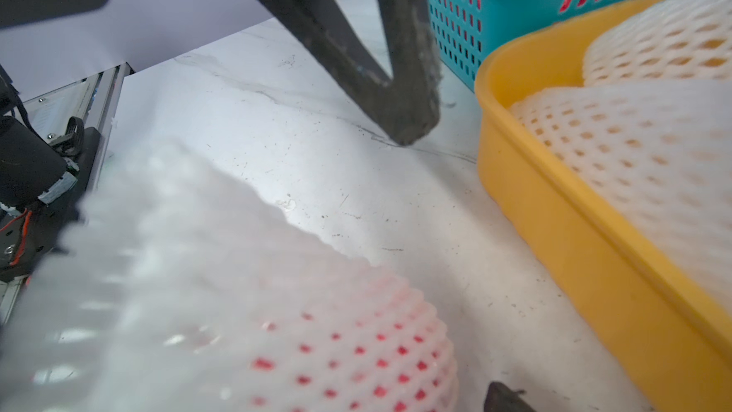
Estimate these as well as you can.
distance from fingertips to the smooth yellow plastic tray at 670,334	11cm
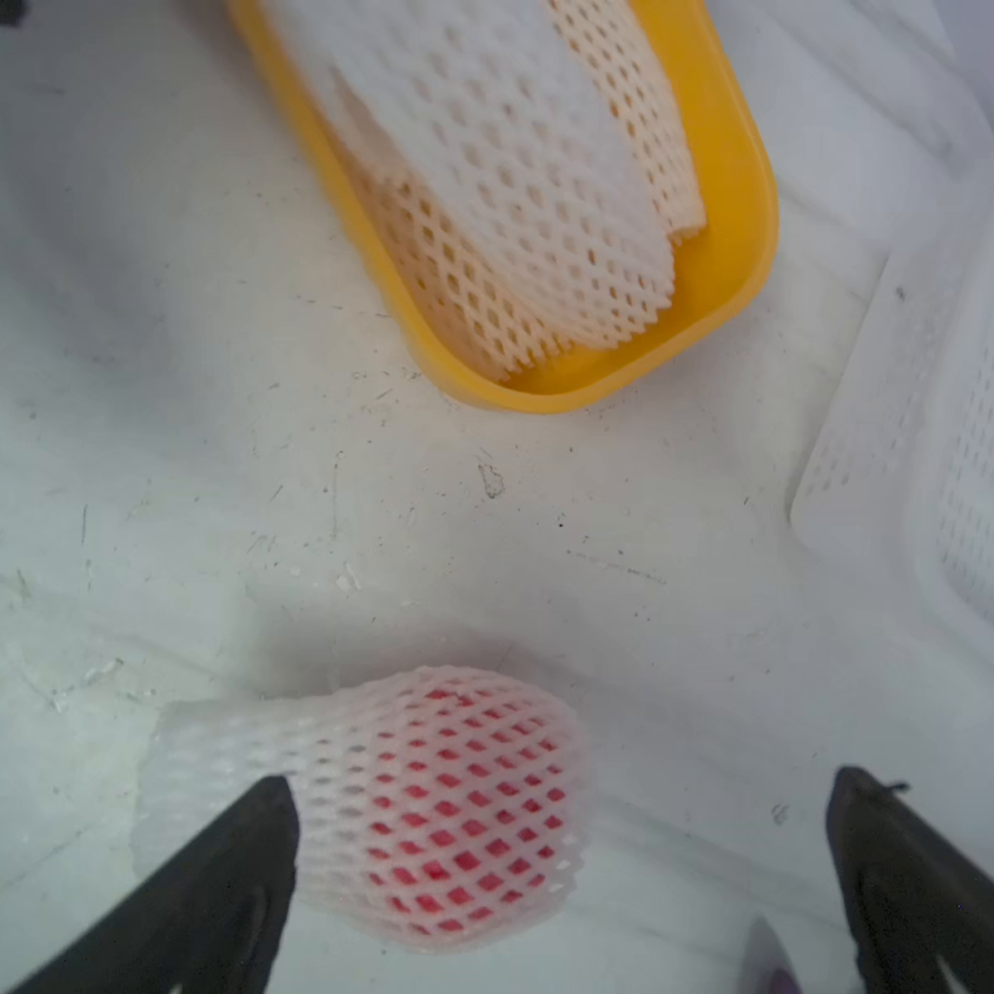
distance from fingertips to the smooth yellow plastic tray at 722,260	21cm
